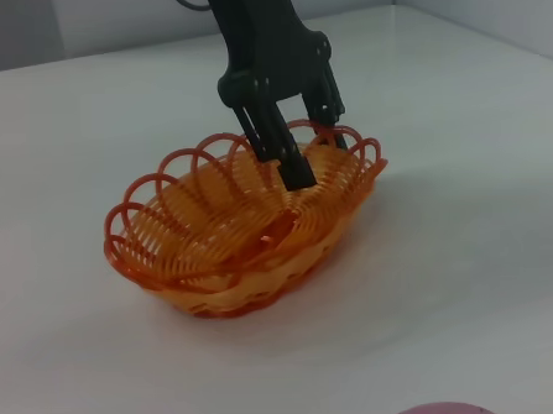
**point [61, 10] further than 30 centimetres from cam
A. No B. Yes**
B.

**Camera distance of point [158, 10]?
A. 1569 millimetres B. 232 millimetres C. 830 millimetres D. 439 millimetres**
C.

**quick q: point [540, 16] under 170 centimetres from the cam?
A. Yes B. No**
A.

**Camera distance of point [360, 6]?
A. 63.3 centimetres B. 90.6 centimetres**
B.

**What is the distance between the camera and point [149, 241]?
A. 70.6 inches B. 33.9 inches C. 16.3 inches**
C.

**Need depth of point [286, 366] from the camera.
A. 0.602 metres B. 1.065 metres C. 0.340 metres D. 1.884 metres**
C.

